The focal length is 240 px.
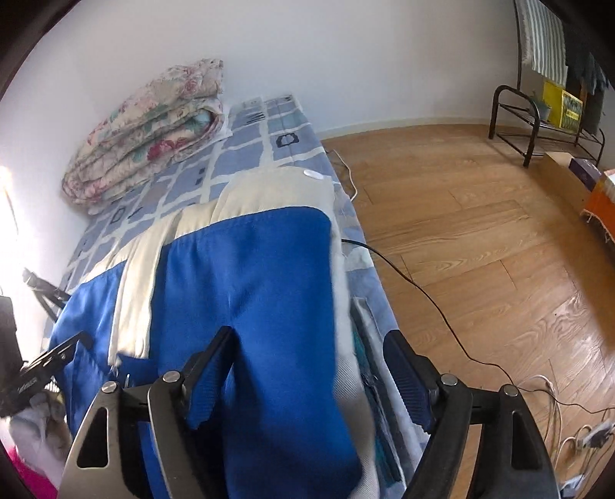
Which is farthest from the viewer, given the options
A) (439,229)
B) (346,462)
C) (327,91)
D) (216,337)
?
(327,91)

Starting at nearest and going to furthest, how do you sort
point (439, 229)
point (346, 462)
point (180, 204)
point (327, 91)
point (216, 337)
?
point (346, 462), point (216, 337), point (180, 204), point (439, 229), point (327, 91)

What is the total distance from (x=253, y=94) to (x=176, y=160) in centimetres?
59.7

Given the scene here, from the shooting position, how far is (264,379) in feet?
0.297

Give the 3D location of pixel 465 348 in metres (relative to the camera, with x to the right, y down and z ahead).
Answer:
(0.359, 0.192, 0.436)

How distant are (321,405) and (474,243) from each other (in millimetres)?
726

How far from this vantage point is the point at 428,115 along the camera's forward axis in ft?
3.610

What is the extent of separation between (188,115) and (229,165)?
0.287 m

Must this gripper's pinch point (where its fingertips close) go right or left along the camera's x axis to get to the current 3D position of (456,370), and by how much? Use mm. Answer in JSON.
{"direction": "right", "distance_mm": 323}

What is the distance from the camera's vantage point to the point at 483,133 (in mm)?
1023

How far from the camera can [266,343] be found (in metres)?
0.100

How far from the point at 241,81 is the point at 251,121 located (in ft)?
1.469

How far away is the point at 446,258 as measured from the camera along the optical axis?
23.20 inches

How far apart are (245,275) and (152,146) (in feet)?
2.494

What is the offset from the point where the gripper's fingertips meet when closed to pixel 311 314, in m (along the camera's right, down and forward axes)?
(0.000, -0.014, -0.023)

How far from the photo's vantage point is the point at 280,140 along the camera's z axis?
523 mm

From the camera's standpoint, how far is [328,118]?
109.3cm

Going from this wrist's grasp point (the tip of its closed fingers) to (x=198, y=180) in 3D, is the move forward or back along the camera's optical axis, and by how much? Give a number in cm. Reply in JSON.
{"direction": "forward", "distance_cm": 36.4}

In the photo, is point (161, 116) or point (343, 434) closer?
point (343, 434)

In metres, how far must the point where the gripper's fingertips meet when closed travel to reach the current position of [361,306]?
0.104

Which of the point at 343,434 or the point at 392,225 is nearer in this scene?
the point at 343,434

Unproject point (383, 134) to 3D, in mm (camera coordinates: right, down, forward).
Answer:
(396, -698, 1092)

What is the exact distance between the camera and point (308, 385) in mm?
87

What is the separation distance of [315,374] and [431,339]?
1.598 feet

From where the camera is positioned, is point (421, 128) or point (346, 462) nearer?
point (346, 462)

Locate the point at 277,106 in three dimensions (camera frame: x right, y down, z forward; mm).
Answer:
(-121, -611, 762)

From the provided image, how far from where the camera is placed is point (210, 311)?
0.392 feet
